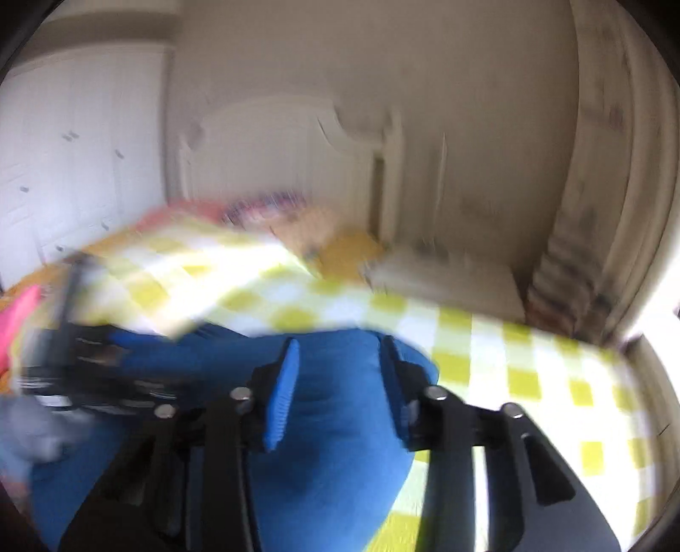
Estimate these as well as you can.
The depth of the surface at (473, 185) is 944 millimetres.
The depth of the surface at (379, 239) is 1166 millimetres.
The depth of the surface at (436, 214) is 1064 millimetres.
